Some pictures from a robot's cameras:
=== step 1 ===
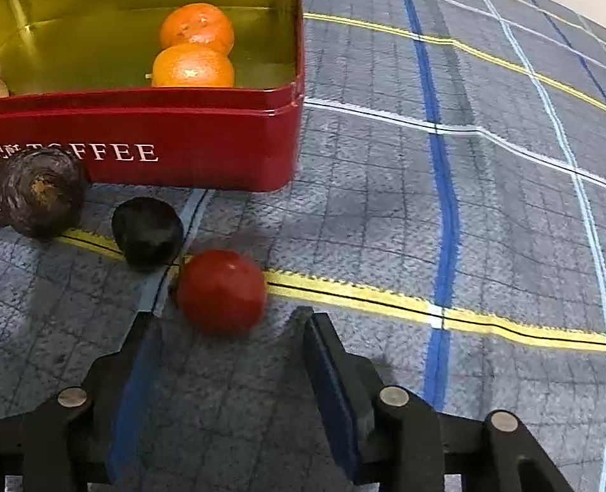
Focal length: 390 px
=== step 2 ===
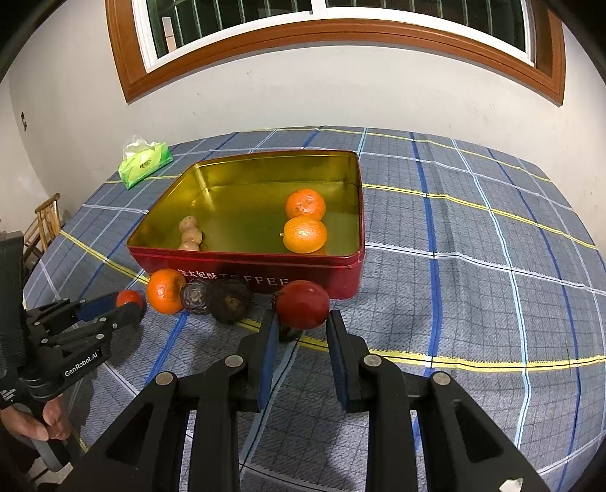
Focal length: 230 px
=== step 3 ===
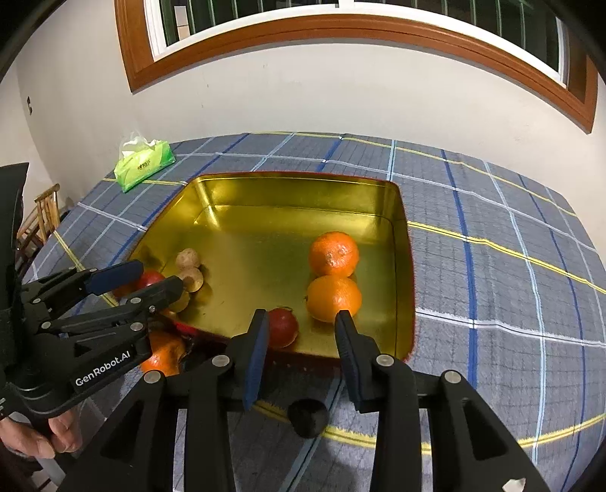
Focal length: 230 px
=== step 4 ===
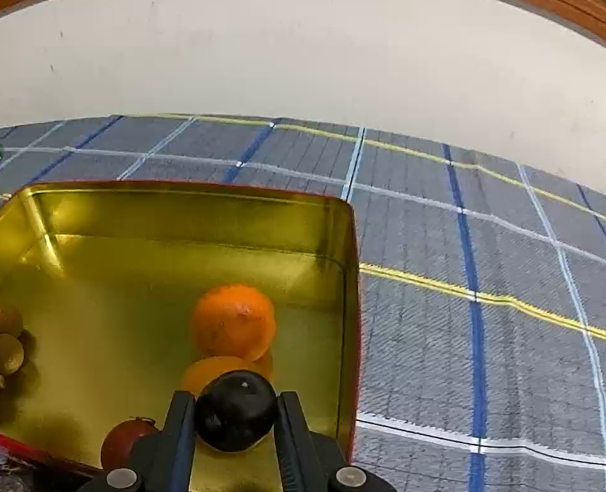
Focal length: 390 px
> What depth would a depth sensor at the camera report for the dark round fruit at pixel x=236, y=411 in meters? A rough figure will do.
0.10 meters.
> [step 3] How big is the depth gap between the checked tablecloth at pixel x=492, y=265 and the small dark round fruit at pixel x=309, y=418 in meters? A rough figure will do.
0.08 meters.
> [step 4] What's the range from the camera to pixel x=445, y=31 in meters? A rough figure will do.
0.47 meters.
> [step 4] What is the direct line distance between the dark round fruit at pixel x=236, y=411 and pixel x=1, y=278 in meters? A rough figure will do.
0.23 meters.
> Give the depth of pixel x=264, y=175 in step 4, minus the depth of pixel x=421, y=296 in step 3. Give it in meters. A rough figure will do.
0.17 meters.
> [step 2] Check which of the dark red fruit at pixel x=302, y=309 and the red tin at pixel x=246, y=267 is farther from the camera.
The red tin.
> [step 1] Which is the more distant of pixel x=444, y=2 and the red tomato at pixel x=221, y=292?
Pixel x=444, y=2.
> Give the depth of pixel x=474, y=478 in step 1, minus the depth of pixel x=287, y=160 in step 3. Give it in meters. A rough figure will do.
-0.29 meters.
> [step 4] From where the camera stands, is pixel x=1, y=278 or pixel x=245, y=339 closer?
Pixel x=245, y=339.
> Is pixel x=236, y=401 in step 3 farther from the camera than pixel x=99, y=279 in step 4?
No.
